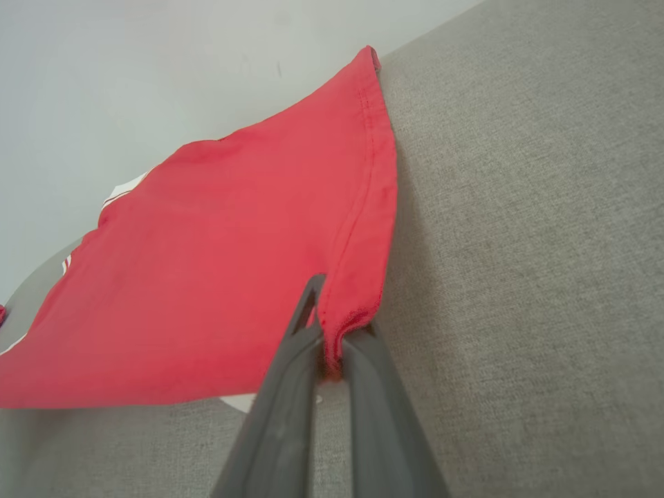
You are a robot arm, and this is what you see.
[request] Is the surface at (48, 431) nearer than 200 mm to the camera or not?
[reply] no
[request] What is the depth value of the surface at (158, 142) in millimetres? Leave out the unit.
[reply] 564
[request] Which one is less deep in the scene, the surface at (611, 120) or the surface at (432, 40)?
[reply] surface at (611, 120)
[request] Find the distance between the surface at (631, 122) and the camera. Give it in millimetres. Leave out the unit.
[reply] 143
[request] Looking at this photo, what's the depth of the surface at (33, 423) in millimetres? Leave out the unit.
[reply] 266
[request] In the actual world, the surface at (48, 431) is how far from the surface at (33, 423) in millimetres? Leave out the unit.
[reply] 30
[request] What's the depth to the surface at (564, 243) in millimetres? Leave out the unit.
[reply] 131
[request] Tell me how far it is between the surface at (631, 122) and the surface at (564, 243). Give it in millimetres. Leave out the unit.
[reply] 70
